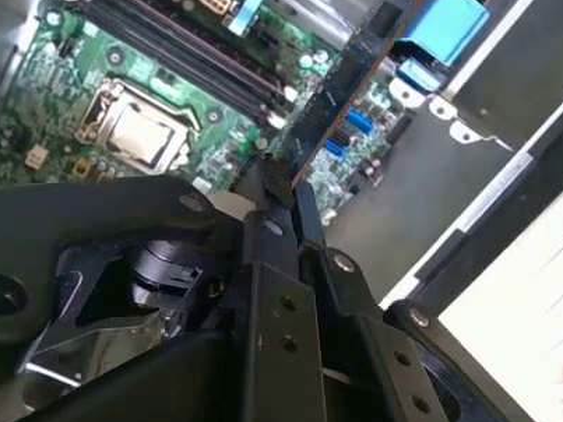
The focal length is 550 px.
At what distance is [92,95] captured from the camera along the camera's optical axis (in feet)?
1.214

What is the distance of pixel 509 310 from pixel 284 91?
30.1 cm

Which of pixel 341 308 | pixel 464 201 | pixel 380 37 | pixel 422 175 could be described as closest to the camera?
pixel 341 308

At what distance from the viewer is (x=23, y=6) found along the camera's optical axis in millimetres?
347

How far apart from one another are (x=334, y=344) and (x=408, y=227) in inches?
8.85

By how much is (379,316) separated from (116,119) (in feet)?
1.006

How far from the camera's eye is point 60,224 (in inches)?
3.33

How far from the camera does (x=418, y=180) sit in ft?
1.121

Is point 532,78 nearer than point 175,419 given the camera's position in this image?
No

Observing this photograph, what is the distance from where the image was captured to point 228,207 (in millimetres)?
127

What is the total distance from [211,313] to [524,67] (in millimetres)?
251

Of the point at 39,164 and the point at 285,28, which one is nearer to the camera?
the point at 285,28

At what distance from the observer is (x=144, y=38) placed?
34.8cm

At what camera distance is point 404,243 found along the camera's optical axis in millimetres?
308

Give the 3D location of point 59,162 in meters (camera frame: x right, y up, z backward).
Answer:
(-0.160, 0.035, -0.391)

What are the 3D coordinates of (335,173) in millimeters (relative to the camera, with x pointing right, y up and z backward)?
(40, 27, -412)

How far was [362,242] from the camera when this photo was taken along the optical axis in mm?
365

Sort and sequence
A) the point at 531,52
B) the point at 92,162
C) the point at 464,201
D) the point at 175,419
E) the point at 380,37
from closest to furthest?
the point at 175,419, the point at 380,37, the point at 464,201, the point at 531,52, the point at 92,162

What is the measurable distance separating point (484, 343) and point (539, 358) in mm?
71

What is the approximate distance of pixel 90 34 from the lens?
1.152 ft

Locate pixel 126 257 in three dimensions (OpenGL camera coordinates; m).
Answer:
(-0.029, -0.009, -0.102)

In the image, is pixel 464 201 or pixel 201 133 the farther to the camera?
pixel 201 133

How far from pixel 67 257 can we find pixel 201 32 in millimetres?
288
